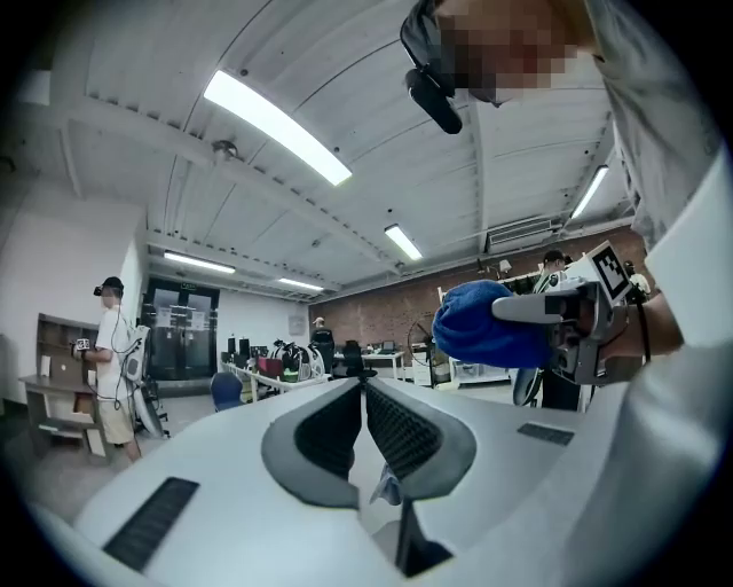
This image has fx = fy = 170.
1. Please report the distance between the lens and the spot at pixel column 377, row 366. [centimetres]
422.0 cm
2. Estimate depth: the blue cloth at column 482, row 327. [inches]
6.3 in
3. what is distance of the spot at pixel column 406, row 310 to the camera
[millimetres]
4123 mm
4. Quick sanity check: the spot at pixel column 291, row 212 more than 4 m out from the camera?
nope
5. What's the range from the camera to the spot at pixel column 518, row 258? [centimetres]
282.1 cm
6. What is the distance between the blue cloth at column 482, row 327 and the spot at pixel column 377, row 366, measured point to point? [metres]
4.474 m
